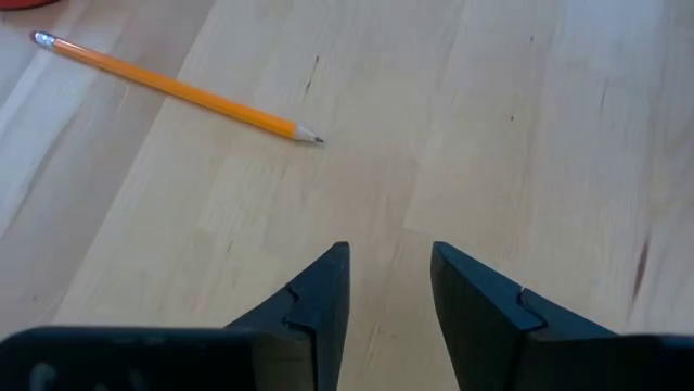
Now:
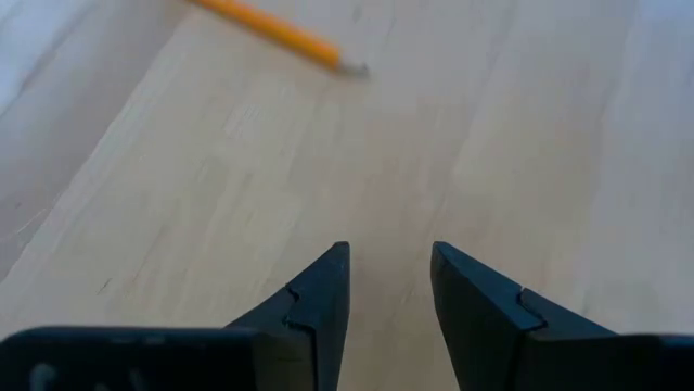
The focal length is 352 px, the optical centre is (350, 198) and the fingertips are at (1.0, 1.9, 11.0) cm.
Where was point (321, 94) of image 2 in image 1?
[283, 164]
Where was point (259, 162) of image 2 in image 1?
[237, 232]
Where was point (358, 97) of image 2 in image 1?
[316, 162]
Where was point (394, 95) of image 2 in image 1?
[347, 158]
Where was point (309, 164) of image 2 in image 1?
[280, 228]
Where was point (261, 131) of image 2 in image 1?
[236, 204]
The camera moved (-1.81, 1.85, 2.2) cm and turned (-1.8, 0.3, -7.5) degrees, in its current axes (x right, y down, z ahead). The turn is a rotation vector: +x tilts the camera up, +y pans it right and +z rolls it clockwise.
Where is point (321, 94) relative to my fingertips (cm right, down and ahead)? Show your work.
In image 1: (283, 164)
Lens distortion: small
Without the rotation = (283, 164) rotated by (1.8, -0.3, 7.5) degrees = (287, 144)
Disparity in y = 144 - 94 = 50 px
Pixels from centre = 144 - 198 = -54 px
Depth = (focal length * move down - pixels from centre * move ahead) / disparity = (352 * 1.85 - (-54) * 2.2) / 50 = (651.2 - (-118.8)) / 50 = 770 / 50 = 15.4 cm
Right of the camera = (x - centre x) * depth / focal length = (321 - 350) * 15.4 / 352 = -1.3 cm
Down from the camera = (y - centre y) * depth / focal length = (94 - 198) * 15.4 / 352 = -4.6 cm
Offset = (right, down, depth) - fingertips = (-1.3, -4.6, 15.4) - (1.0, 1.9, 11.0) = (-2.3, -6.5, 4.4) cm
Between the fingers? no
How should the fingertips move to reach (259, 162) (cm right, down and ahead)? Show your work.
In image 1: (237, 232)
Lens distortion: small
Without the rotation = (237, 232) rotated by (1.8, -0.3, 7.5) degrees = (232, 206)
Disparity in y = 206 - 162 = 44 px
Pixels from centre = 206 - 198 = 8 px
Depth = (focal length * move down - pixels from centre * move ahead) / disparity = (352 * 1.85 - 8 * 2.2) / 44 = (651.2 - 17.6) / 44 = 633.6 / 44 = 14.4 cm
Right of the camera = (x - centre x) * depth / focal length = (259 - 350) * 14.4 / 352 = -3.7 cm
Down from the camera = (y - centre y) * depth / focal length = (162 - 198) * 14.4 / 352 = -1.5 cm
Offset = (right, down, depth) - fingertips = (-3.7, -1.5, 14.4) - (1.0, 1.9, 11.0) = (-4.7, -3.4, 3.4) cm
Between the fingers? no
